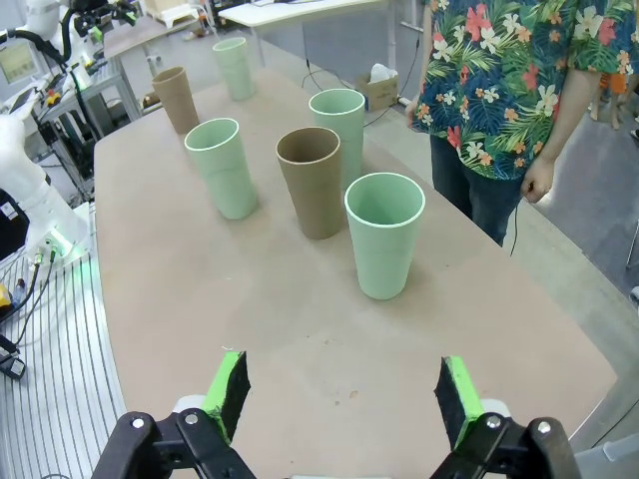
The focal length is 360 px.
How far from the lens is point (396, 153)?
2082 millimetres

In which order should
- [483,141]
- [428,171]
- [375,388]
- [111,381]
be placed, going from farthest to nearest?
1. [428,171]
2. [483,141]
3. [111,381]
4. [375,388]

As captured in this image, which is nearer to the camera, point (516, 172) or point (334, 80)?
point (516, 172)

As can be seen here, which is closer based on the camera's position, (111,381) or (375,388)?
(375,388)

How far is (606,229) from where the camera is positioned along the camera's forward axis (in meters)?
1.54

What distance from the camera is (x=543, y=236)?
157.8 centimetres

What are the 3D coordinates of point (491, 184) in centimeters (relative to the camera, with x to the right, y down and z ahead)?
(41.4, -16.0, 78.0)

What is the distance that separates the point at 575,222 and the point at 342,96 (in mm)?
1727

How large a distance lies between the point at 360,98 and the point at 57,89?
8.240 feet

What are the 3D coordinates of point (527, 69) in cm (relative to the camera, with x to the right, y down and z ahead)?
(39.1, -34.0, 53.0)

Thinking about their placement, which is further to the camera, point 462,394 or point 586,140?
point 586,140

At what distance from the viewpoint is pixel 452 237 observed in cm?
53.4

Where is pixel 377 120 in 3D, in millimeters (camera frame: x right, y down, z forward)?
(407, -907, 2348)

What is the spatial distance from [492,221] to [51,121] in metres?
2.52

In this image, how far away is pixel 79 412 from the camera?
0.55 m

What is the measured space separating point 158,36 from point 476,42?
195.2 cm

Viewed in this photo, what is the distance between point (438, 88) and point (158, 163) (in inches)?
26.69

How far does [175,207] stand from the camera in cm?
66.4

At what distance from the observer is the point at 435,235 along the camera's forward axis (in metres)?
0.54

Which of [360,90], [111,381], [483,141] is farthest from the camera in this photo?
[360,90]

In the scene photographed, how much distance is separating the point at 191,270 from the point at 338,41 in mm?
3719

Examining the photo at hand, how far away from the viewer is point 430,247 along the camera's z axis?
0.53 meters

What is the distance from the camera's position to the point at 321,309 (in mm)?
485
